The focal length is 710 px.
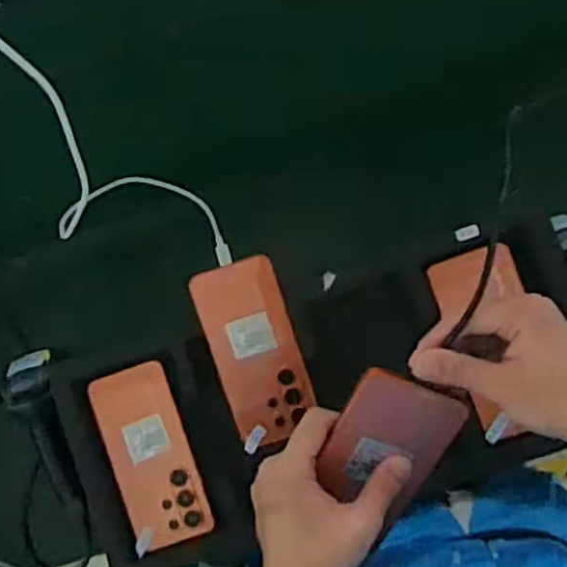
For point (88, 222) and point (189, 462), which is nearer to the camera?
point (189, 462)

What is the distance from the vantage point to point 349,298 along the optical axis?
660 millimetres

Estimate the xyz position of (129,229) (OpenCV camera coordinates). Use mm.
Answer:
(-175, -62, 805)

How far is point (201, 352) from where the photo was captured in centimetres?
66.2

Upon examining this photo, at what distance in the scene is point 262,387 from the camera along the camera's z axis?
2.170 ft

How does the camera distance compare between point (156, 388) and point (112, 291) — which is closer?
point (156, 388)

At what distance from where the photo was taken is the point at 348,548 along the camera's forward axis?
1.510 ft

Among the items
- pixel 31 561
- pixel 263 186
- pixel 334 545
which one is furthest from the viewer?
pixel 31 561

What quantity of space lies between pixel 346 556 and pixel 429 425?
0.10 m

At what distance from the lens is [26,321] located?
81.2 centimetres

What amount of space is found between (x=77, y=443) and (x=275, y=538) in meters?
0.28

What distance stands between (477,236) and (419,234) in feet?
0.17

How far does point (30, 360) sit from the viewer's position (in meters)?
0.76

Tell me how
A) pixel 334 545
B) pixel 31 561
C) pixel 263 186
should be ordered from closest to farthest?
pixel 334 545, pixel 263 186, pixel 31 561

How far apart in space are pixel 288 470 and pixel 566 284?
32.3 cm

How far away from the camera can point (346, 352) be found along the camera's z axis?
0.66 metres

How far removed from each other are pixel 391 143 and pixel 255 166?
0.413ft

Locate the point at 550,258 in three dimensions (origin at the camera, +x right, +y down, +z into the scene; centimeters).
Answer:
(23.7, -2.2, 64.4)

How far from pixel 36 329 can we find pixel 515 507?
1.786ft

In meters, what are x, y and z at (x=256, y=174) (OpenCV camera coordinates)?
(-0.024, -0.099, 0.650)

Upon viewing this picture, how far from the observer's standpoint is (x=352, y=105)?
0.65m

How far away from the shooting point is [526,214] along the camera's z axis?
647 millimetres

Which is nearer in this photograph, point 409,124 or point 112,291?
point 409,124
